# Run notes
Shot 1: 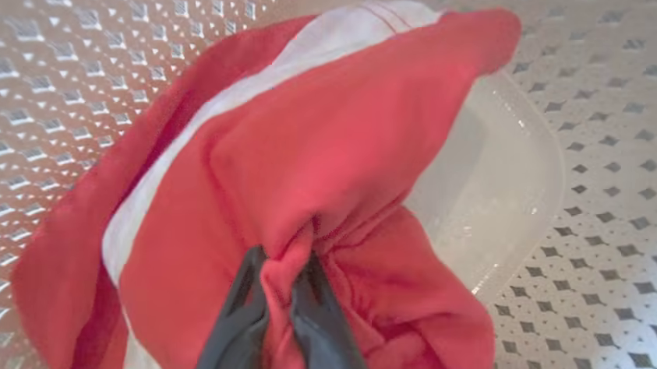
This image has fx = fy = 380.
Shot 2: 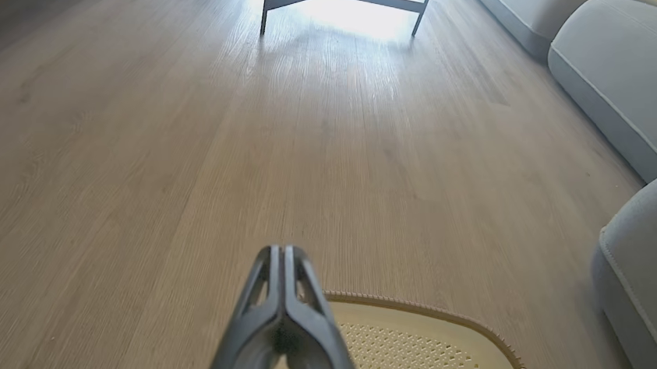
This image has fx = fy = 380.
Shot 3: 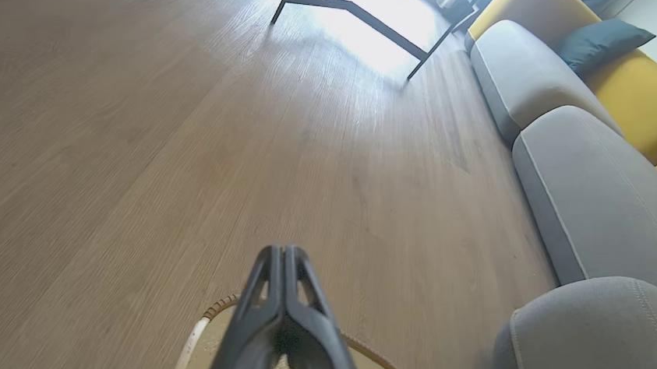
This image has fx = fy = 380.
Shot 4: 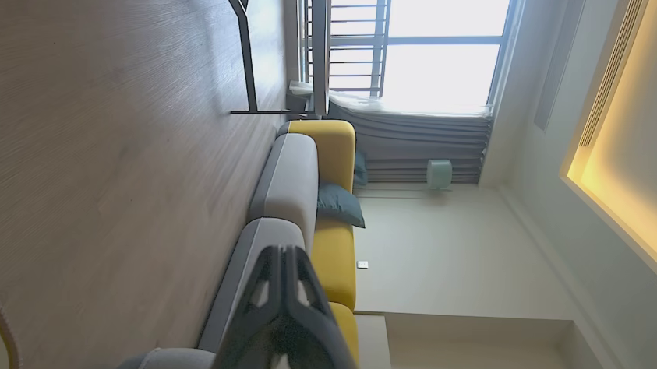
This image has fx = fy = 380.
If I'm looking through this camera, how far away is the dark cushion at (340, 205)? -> 111.4 inches
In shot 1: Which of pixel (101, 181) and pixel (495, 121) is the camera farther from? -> pixel (495, 121)
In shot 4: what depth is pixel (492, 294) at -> 103.1 inches
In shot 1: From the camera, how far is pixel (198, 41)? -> 5.8 inches
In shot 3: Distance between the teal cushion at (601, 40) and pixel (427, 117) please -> 57.6 inches
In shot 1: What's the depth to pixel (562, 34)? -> 5.7 inches
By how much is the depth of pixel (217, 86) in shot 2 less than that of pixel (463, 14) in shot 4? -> 94.2 inches
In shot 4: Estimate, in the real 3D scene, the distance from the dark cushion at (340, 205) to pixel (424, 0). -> 76.4 inches
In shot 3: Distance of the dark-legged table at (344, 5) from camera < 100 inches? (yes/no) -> yes
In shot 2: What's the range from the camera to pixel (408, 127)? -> 42.6 inches
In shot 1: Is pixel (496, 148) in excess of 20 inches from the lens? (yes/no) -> no
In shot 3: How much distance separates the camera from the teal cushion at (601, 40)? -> 89.7 inches
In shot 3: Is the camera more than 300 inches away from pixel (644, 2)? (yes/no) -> no
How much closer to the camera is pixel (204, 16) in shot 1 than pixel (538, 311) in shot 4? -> 92.7 inches
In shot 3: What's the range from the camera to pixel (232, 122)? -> 34.2 inches
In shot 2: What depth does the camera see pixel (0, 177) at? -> 25.2 inches
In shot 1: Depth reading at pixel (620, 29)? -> 5.0 inches
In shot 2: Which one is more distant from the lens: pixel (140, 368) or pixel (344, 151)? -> pixel (344, 151)
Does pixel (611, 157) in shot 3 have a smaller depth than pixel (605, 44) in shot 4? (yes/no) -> yes
